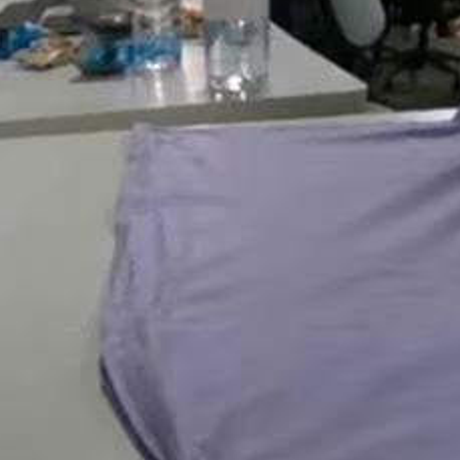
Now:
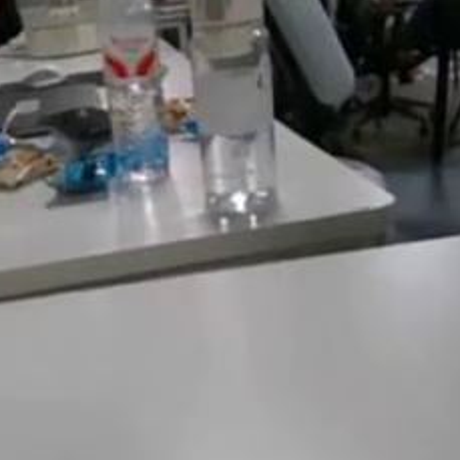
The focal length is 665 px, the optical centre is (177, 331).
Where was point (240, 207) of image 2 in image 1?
[234, 87]
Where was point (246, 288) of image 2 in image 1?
[224, 136]
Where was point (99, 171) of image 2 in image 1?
[119, 57]
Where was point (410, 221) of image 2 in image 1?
hidden
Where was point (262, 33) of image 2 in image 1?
out of view
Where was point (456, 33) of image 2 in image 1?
out of view
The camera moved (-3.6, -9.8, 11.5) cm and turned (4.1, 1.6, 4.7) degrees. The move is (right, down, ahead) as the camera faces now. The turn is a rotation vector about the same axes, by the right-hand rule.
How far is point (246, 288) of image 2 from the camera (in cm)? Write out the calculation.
Same point in image 1: (224, 136)
Lens distortion: small
Without the rotation = (224, 136) rotated by (-4.1, -1.6, -4.7) degrees = (191, 185)
Shift in y = 185 - 288 = -103 px
Pixels from centre = 185 - 331 = -146 px
Depth = (focal length × move down - pixels from centre × move ahead) / shift = (665 × (-9.8) - (-146) × 11.5) / (-103) = (-6517 - (-1679)) / (-103) = -4838 / (-103) = 47.0 cm
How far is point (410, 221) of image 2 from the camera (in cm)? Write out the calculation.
Same point in image 1: hidden, so can't triangulate
Depth ≈ 260.8 cm
